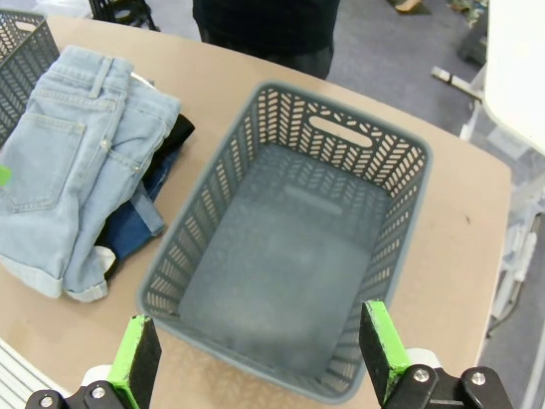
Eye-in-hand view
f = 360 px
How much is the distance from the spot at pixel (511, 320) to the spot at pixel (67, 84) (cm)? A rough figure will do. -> 173
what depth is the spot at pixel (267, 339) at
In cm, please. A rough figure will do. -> 41
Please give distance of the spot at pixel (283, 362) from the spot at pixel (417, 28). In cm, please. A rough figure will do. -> 225
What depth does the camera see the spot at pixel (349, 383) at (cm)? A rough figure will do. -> 30
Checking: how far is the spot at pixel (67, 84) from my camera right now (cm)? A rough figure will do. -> 39
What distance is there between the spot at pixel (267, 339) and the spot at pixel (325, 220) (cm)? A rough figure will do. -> 17
